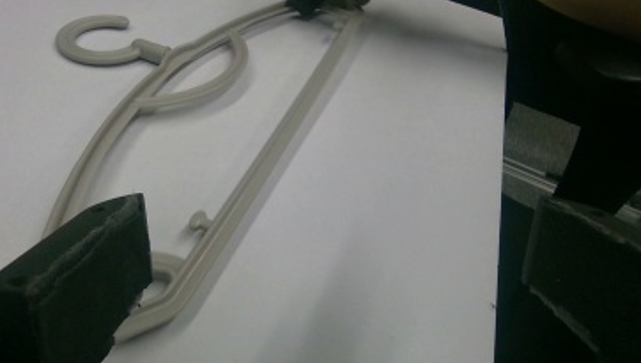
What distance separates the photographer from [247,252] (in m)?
0.189

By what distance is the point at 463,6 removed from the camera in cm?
46.9

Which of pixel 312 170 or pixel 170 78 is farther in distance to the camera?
pixel 170 78

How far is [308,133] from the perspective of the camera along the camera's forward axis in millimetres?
259

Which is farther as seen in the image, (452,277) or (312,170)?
(312,170)

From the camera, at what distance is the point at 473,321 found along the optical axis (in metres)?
0.189

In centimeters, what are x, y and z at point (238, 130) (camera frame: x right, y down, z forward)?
(-5.4, -3.3, 24.8)

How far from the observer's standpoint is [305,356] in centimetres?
16.1

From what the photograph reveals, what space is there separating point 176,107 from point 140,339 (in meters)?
0.153

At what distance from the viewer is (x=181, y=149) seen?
226mm

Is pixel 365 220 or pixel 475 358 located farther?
pixel 365 220

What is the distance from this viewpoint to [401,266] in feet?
0.661

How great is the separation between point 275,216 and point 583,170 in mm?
366

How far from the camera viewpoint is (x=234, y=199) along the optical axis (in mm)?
209

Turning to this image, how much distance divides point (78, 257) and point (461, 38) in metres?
0.420

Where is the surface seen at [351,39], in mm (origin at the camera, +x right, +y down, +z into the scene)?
(28, -132, 361)

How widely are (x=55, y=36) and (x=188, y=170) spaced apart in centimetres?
17.3
